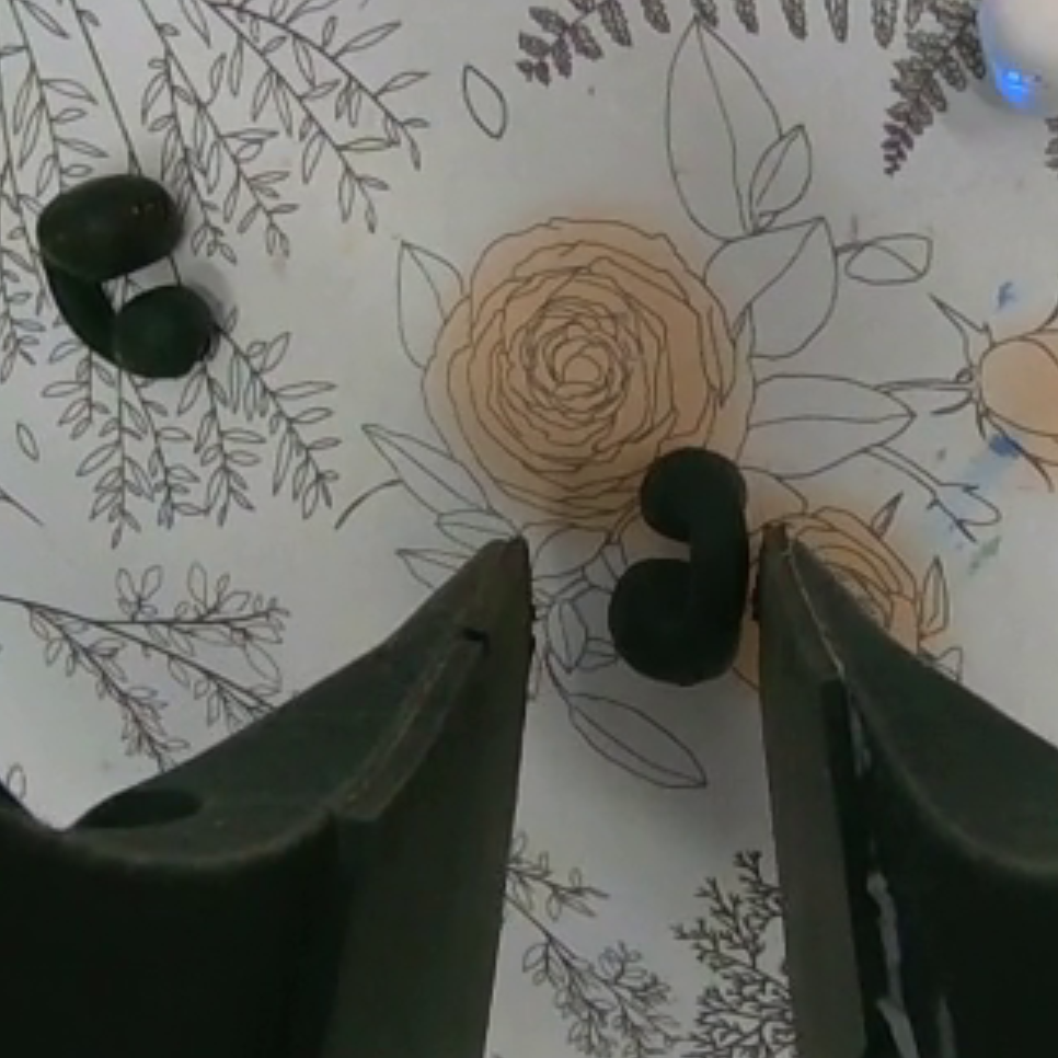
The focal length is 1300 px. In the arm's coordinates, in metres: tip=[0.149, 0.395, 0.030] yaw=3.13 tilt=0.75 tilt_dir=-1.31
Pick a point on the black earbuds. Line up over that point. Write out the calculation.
Black earbuds: at (685, 576)
Where the gripper would land: (666, 545)
Offset right in the picture ≈ 0.002 m
Offset up in the picture ≈ -0.004 m
Picture right, in the arm's axes = (cos(yaw), sin(yaw)) = (cos(3.13), sin(3.13)) = (-1.000, 0.012)
Picture up, in the arm's axes = (-sin(yaw), cos(yaw)) = (-0.012, -1.000)
Move = offset right × picture right + offset up × picture up = 0.002 × (-1.000, 0.012) + (-0.004) × (-0.012, -1.000) = (-0.002, 0.004) m
Goal = tip + move = (0.149, 0.395) + (-0.002, 0.004) = (0.147, 0.399) m
Length of the move = √((-0.002)² + 0.004²) = 0.004 m
Lined up already (within 0.02 m)? 0.004 < 0.02, so yes
